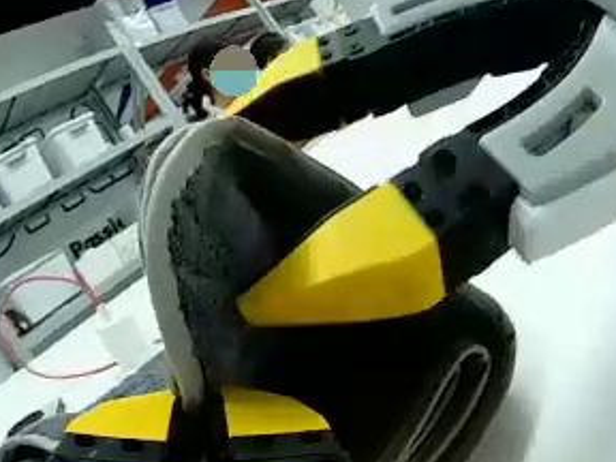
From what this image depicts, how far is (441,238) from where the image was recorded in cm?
9.3

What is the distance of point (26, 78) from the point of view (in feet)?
8.192

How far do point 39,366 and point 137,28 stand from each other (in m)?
2.566

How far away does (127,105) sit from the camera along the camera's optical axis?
2.976 meters

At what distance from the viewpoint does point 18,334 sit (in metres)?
1.909

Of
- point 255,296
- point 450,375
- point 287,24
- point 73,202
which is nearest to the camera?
point 255,296

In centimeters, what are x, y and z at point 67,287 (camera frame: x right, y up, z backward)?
(-123.4, -32.0, -210.6)

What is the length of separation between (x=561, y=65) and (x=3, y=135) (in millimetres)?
2896

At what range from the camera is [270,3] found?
365.9cm

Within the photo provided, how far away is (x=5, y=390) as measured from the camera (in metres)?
0.654

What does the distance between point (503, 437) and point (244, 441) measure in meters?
0.109

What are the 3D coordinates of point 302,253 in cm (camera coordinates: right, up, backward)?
(-0.1, -0.5, -10.2)

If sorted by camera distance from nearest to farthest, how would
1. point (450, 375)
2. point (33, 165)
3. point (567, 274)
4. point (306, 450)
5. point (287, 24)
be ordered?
point (306, 450) < point (450, 375) < point (567, 274) < point (33, 165) < point (287, 24)

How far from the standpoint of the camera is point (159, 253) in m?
0.097

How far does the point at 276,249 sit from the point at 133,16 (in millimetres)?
3081

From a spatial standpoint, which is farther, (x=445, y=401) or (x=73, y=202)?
(x=73, y=202)

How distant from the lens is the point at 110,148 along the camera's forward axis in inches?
86.74

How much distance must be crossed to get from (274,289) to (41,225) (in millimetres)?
2788

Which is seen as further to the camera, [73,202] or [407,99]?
[73,202]

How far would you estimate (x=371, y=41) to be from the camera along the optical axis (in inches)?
5.36

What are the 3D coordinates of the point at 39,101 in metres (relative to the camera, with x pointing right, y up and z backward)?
(-1.550, 0.757, -2.228)

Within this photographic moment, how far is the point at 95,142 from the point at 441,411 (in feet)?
7.895

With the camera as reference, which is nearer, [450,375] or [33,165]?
[450,375]
